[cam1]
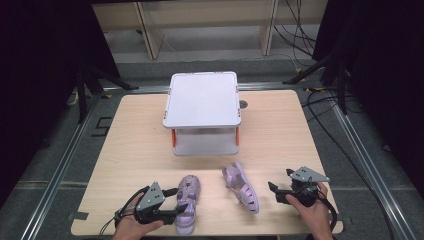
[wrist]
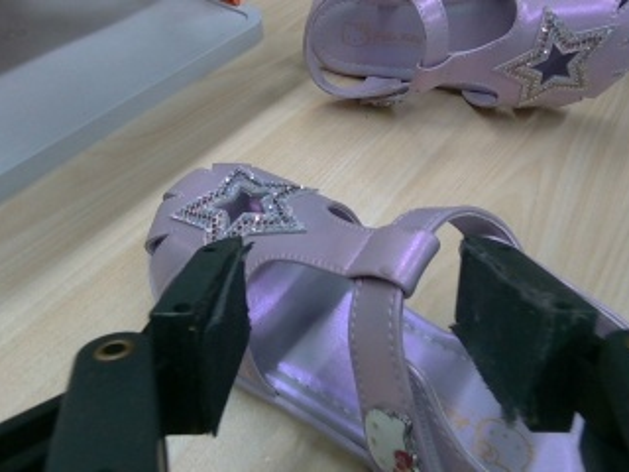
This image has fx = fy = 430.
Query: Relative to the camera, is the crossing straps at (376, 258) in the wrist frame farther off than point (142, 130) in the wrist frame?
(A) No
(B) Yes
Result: (A) No
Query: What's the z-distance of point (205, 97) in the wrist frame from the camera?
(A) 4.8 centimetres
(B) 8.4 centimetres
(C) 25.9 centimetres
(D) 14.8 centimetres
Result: (C) 25.9 centimetres
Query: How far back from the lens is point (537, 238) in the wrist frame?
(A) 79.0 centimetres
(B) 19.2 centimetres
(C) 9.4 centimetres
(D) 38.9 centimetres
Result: (B) 19.2 centimetres
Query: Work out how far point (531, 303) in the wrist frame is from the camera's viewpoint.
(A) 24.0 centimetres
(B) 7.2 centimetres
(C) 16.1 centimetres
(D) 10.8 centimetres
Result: (B) 7.2 centimetres
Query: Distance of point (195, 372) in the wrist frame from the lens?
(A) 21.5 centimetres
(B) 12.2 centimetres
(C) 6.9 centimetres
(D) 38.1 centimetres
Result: (C) 6.9 centimetres
